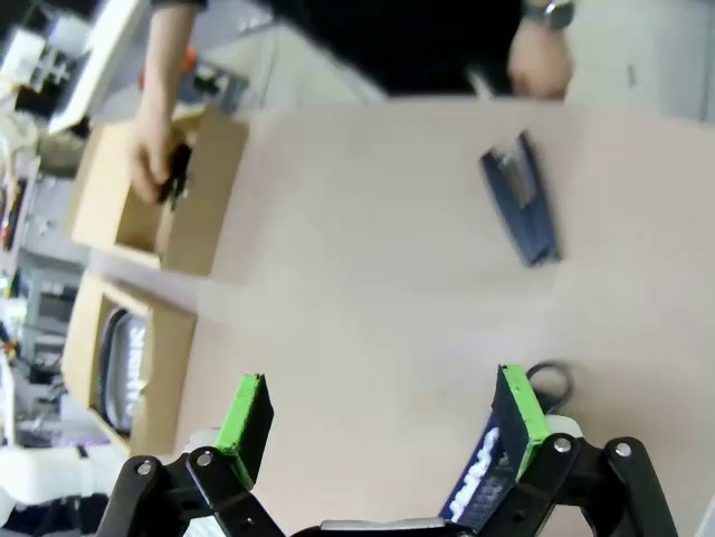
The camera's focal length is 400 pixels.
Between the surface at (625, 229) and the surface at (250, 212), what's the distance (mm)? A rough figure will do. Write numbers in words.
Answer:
Four hundred sixty-five millimetres
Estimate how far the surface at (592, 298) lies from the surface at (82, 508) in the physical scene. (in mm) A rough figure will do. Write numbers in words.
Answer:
Two thousand four hundred sixty-seven millimetres
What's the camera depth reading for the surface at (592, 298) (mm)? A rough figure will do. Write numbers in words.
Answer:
Three hundred nineteen millimetres
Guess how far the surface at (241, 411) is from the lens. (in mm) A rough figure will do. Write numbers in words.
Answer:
One hundred eighteen millimetres
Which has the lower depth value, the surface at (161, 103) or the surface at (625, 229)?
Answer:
The surface at (625, 229)
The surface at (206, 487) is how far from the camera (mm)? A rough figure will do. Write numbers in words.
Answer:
Eighty-eight millimetres
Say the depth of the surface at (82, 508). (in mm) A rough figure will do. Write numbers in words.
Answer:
One thousand five hundred ninety millimetres
